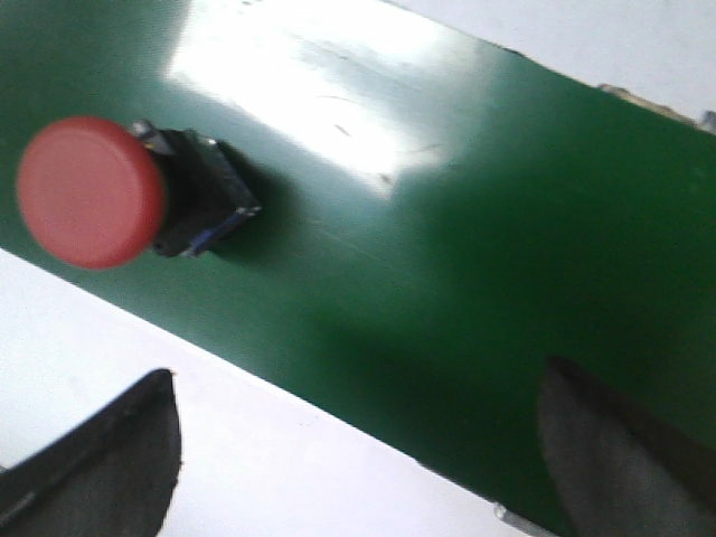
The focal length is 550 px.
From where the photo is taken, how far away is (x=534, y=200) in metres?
0.195

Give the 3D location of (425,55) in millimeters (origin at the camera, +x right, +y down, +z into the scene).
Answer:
(25, -71, 195)

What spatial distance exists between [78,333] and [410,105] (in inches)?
8.90

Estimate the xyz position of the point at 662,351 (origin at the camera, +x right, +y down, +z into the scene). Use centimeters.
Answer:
(10.8, 3.4, 19.4)

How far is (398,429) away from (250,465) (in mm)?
124

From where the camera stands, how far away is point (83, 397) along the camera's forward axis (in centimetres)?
31.1

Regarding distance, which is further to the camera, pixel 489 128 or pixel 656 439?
pixel 489 128

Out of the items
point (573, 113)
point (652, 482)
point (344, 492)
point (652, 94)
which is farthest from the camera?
point (344, 492)

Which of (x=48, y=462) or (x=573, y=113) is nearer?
(x=48, y=462)

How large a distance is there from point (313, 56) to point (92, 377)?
0.220m

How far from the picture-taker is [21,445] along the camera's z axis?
0.320 metres

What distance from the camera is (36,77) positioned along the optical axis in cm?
21.9

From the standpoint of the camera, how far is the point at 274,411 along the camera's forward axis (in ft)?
0.965

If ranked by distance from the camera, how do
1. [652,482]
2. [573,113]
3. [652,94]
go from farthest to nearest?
[652,94]
[573,113]
[652,482]

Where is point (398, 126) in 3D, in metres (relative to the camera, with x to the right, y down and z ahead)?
(0.016, -0.047, 0.199)

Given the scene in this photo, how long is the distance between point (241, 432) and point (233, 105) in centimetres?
17.7

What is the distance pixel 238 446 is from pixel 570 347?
186 millimetres

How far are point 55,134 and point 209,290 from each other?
0.297ft

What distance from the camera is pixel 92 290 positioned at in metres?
0.225

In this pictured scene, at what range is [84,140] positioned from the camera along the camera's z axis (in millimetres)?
140

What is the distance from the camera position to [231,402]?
298mm

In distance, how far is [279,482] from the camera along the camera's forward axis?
29.8 cm
